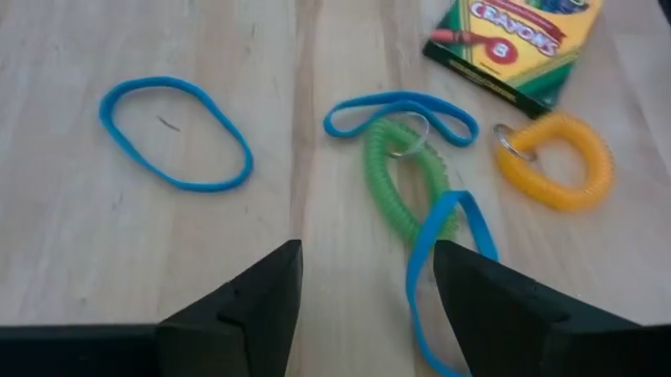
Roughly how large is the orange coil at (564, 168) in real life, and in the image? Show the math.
Actual size: about 4.8 cm
Edges: (525, 129), (598, 202)
Size in the image = sqrt((598 - 525)^2 + (202 - 129)^2) = 103 px
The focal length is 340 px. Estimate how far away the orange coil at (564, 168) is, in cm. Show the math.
Distance from the camera = focal length * actual size / size in the image = 340 * 4.8 / 103 = 15.8 cm
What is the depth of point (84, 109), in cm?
15.2
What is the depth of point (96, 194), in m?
0.14
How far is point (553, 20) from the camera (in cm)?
19.0
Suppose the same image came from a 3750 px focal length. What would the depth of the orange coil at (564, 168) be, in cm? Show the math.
Distance from the camera = focal length * actual size / size in the image = 3750 * 4.8 / 103 = 174.8 cm
